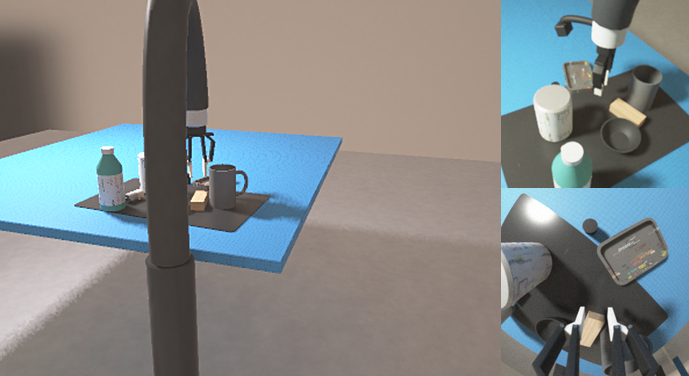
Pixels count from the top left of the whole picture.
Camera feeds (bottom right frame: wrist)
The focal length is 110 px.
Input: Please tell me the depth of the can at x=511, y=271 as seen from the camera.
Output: Estimated at 7.5 cm.
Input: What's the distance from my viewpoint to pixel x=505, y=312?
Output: I'd say 16.7 cm.
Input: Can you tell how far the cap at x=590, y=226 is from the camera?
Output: 13.5 cm.
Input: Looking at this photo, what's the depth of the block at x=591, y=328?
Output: Depth: 19.4 cm.
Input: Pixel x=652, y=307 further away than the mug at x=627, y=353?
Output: yes
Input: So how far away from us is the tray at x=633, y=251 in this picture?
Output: I'd say 16.9 cm.
